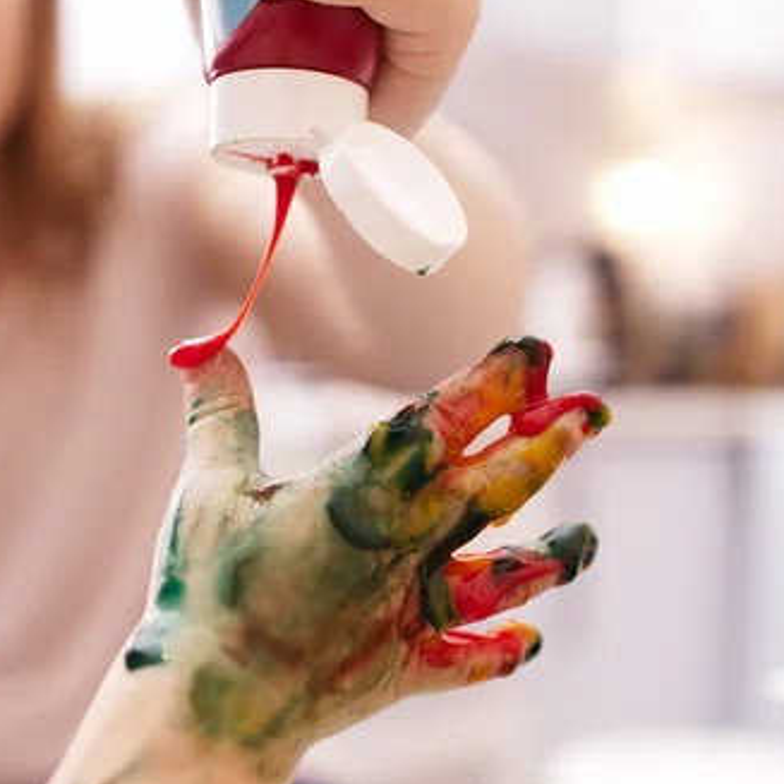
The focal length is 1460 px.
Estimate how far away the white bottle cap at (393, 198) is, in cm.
36.4
